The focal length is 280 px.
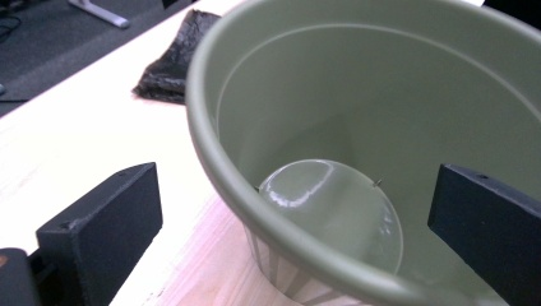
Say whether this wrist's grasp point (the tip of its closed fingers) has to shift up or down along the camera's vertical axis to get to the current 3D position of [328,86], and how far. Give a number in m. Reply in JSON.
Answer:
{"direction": "up", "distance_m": 0.066}

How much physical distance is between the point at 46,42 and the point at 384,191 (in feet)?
6.496

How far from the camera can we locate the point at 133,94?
1.314ft

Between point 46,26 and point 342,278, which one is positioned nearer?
point 342,278

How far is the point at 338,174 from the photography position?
0.263 metres

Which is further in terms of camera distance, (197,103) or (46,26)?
(46,26)

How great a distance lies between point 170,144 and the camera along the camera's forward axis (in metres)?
0.351

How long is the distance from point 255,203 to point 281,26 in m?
0.154

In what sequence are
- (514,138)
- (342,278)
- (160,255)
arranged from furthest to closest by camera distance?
1. (160,255)
2. (514,138)
3. (342,278)

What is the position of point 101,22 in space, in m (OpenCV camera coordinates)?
(-1.037, -0.804, 1.684)

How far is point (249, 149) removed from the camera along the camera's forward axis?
222 millimetres

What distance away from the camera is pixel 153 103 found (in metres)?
0.392

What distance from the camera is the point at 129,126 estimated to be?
365mm

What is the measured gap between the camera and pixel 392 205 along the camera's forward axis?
9.68 inches

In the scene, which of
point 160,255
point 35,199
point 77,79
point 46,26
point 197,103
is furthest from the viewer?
point 46,26

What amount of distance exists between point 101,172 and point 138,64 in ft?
0.673

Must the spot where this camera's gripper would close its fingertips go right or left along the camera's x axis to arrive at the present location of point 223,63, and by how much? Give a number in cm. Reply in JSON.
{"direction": "left", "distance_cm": 3.7}

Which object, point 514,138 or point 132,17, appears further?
point 132,17

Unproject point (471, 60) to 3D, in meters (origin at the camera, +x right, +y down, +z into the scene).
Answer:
(0.140, -0.065, 0.191)

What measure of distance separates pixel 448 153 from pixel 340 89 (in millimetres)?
99

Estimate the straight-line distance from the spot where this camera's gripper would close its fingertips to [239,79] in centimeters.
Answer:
10.0

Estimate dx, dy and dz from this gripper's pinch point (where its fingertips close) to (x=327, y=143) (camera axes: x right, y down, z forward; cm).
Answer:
(4.4, -1.7, 15.0)

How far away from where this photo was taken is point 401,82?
0.224 meters

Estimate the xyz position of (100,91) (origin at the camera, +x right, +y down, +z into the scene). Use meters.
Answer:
(-0.249, -0.091, 0.402)

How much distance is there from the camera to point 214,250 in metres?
0.275

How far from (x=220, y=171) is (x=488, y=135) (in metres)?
0.192

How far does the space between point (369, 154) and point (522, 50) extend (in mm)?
126
